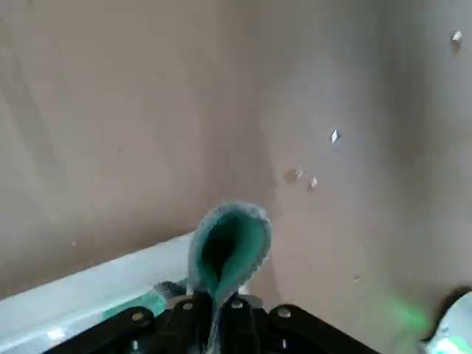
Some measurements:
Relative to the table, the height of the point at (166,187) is 0.0 centimetres.
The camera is 30.4 centimetres above the table.
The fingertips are 16.7 centimetres off the table.
